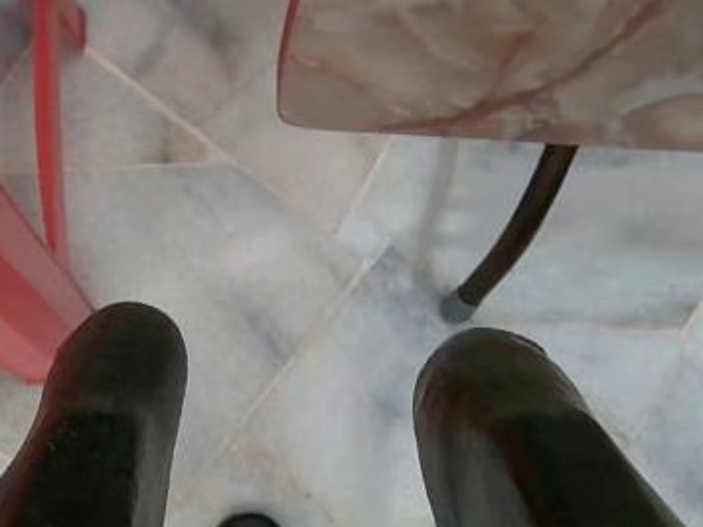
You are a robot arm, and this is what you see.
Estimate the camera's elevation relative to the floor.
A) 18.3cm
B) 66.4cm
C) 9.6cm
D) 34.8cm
B
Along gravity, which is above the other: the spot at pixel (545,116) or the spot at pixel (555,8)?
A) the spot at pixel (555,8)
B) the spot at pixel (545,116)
A
